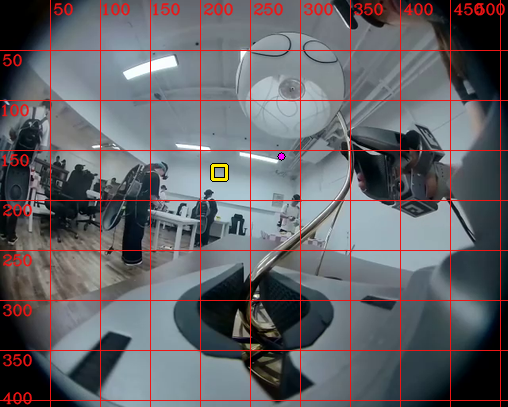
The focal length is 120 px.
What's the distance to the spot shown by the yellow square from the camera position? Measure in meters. 4.66
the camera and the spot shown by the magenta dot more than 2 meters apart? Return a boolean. True
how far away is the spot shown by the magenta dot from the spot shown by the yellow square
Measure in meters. 2.44
